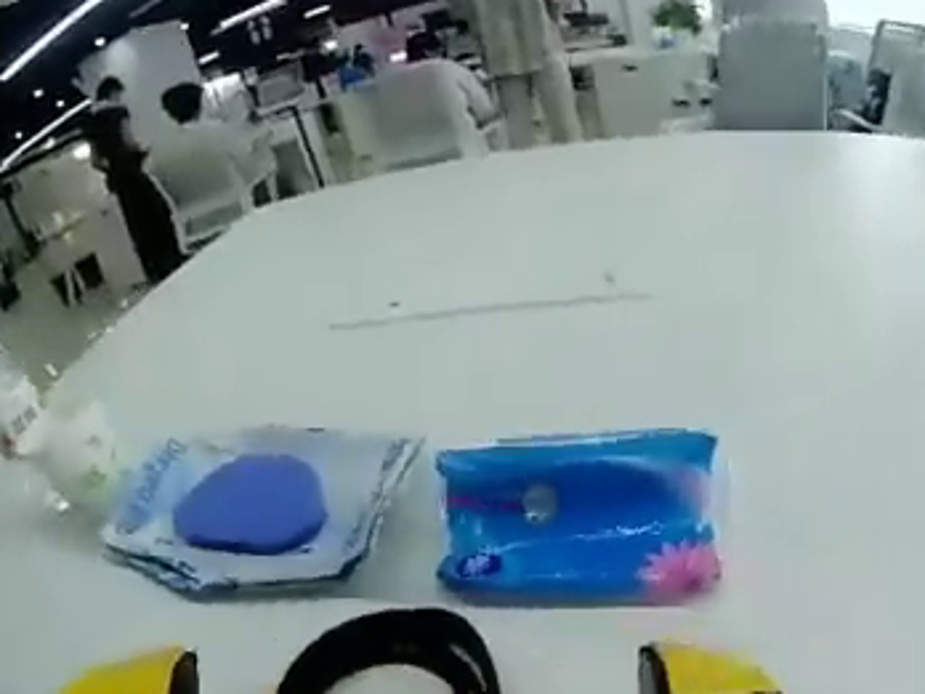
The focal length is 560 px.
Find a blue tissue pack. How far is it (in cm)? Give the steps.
Position in the image: (596, 519)
Opposite edges: (576, 436), (580, 598)
Span in pixels = sqrt((580 - 576)^2 + (598 - 436)^2) = 162 px
Actual span: about 7.3 cm
Distance = focal length * actual span / span in pixels = 560 * 7.3 / 162 = 25.2 cm
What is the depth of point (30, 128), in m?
4.353
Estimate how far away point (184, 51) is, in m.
4.565
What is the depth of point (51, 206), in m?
4.537
